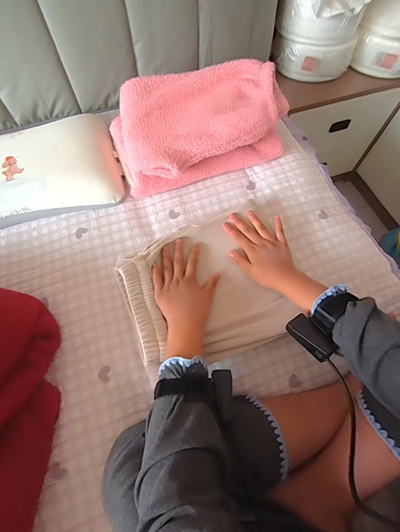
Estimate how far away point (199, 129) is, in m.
0.514
